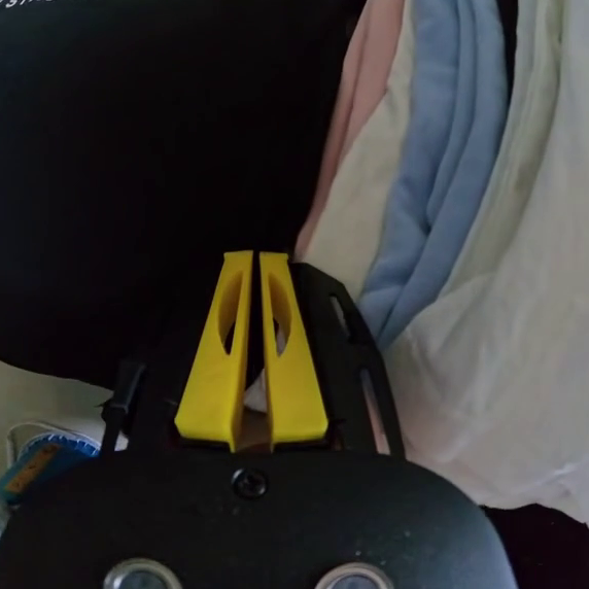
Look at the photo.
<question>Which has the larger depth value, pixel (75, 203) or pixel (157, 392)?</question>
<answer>Pixel (75, 203)</answer>
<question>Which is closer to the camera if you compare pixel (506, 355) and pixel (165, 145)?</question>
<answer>Pixel (506, 355)</answer>
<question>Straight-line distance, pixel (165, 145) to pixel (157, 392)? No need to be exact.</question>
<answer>17 centimeters</answer>
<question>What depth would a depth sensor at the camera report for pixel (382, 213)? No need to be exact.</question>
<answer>15 centimeters</answer>
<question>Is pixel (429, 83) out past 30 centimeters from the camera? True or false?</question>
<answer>False</answer>
